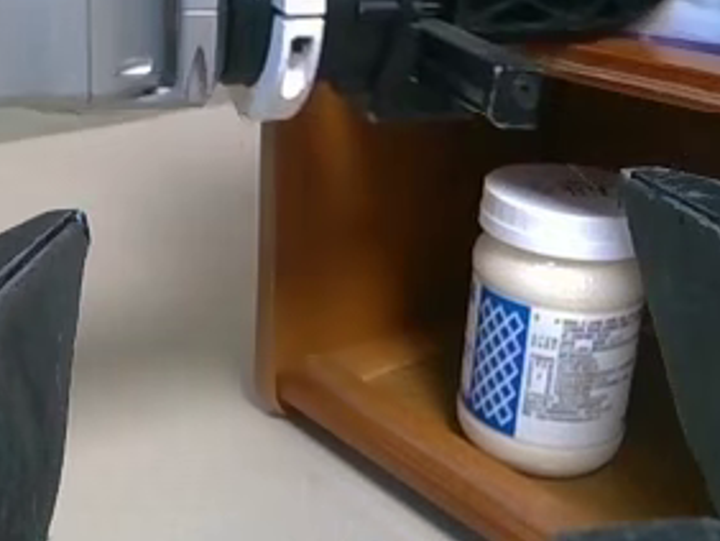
Relative to the camera, point 54,317 sits at a depth of 9.9 cm.
Relative to the camera, point 404,516 sits at a depth of 34.4 cm.
Point 591,435 has a depth from the camera of 32.5 cm.
